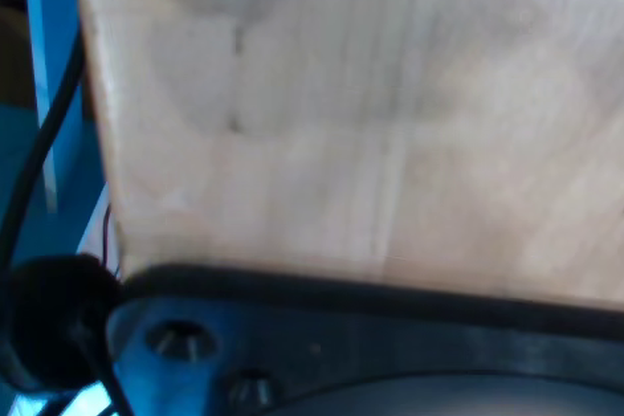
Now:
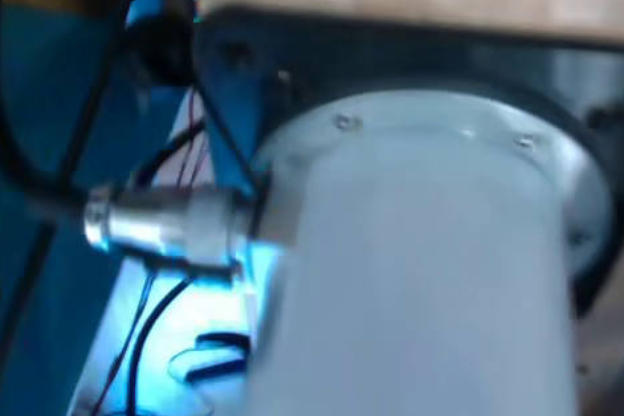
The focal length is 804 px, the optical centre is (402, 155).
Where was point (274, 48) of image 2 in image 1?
[247, 330]
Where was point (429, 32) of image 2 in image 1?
[508, 315]
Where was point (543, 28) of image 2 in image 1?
out of view
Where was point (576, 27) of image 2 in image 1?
out of view
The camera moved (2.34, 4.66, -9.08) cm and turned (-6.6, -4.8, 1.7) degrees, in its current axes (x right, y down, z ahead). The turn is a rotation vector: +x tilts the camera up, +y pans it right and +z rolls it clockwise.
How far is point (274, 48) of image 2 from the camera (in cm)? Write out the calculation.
Same point in image 1: (247, 330)
Lens distortion: small
Without the rotation = (247, 330) rotated by (6.6, 4.8, -1.7) degrees = (322, 237)
Shift in y = 237 - 48 = 189 px
Pixels from centre = 237 - 155 = 82 px
Depth = (focal length × move down - pixels from centre × move ahead) / shift = (804 × 4.66 - 82 × (-9.08)) / 189 = (3746.64 - (-744.56)) / 189 = 4491.2 / 189 = 23.8 cm
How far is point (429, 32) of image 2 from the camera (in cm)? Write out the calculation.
Same point in image 1: (508, 315)
Lens distortion: small
Without the rotation = (508, 315) rotated by (6.6, 4.8, -1.7) degrees = (579, 218)
Shift in y = 218 - 32 = 186 px
Pixels from centre = 218 - 155 = 63 px
Depth = (focal length × move down - pixels from centre × move ahead) / shift = (804 × 4.66 - 63 × (-9.08)) / 186 = (3746.64 - (-572.04)) / 186 = 4318.68 / 186 = 23.2 cm
